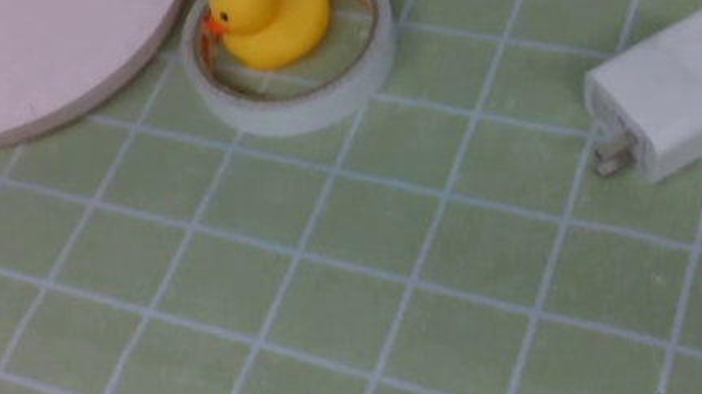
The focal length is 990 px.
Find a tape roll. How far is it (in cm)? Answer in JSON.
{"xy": [313, 110], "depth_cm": 40.3}
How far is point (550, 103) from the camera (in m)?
0.40
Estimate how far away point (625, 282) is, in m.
0.36
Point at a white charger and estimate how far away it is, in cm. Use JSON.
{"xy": [688, 89], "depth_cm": 36.1}
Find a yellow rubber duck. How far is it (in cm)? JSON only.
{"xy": [269, 18], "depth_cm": 40.4}
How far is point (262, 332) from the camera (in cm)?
37.1
